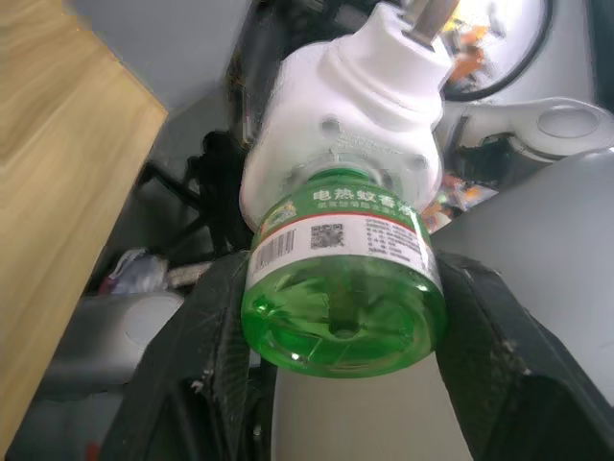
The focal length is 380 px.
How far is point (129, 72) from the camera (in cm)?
51.6
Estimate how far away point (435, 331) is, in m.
0.074
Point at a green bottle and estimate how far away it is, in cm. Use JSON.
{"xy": [343, 279], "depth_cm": 6.7}
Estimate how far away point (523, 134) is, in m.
0.280
